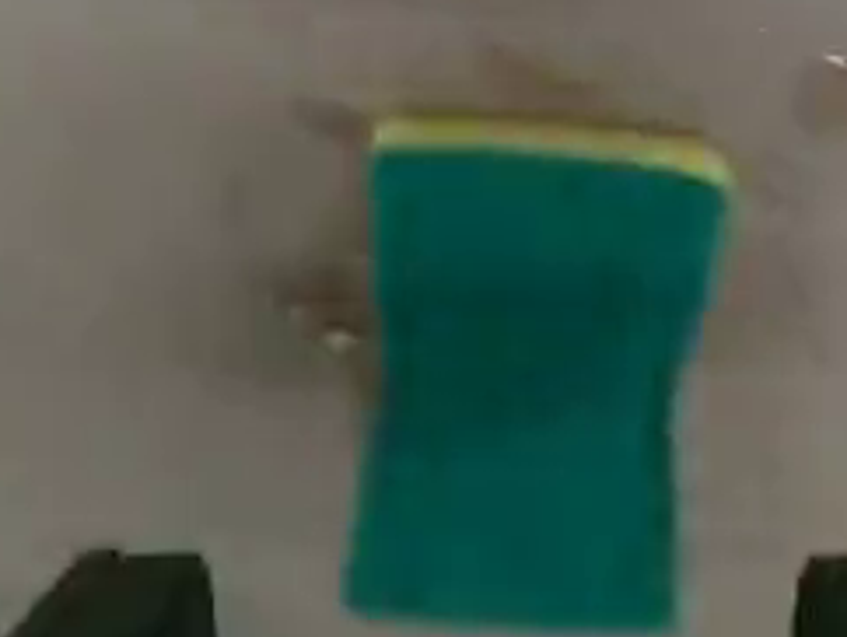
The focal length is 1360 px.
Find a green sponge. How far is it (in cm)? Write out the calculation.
Position in the image: (540, 250)
Edge pixels: (517, 624), (554, 125)
Apparent size = √((554 - 517)² + (624 - 125)²) = 500 px
True size ≈ 10.3 cm
Distance from the camera = focal length · true size / apparent size = 1360 · 10.3 / 500 = 28.0 cm
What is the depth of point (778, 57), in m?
0.28
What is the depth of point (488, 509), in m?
0.27
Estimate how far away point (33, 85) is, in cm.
27.4
